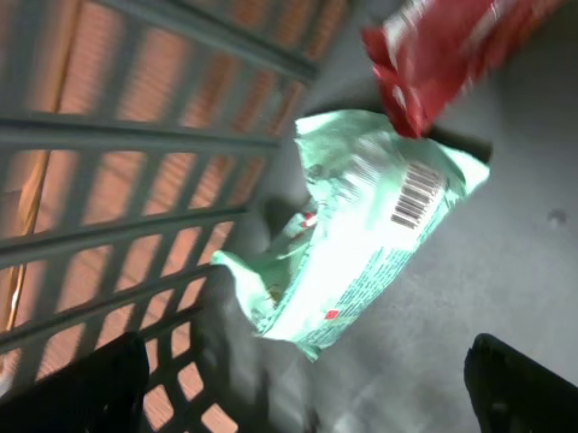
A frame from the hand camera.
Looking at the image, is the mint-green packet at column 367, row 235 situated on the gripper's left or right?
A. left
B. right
B.
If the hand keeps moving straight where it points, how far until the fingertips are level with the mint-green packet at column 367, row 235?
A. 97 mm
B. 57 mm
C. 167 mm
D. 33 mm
B.
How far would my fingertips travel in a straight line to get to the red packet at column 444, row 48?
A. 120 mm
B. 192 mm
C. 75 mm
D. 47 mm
A.
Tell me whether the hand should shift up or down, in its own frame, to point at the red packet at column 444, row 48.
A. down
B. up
B.
